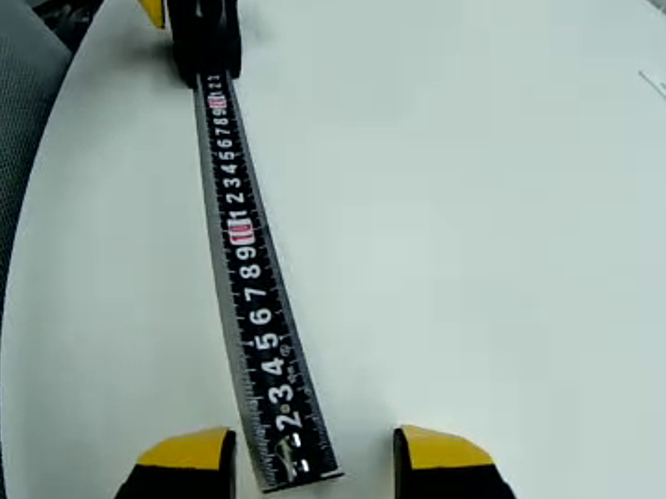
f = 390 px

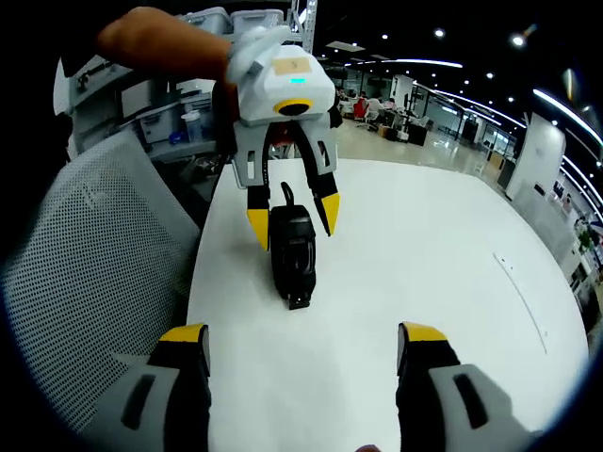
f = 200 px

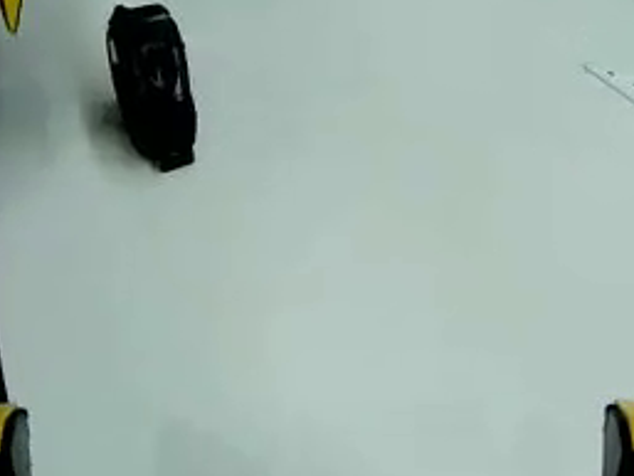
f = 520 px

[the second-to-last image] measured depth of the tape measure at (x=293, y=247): 190 millimeters.
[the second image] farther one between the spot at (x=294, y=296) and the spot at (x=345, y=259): The spot at (x=345, y=259).
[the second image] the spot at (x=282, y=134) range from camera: 187 millimeters.
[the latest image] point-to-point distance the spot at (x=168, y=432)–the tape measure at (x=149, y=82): 207 millimeters.
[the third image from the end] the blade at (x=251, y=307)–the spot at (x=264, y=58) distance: 198 millimeters.
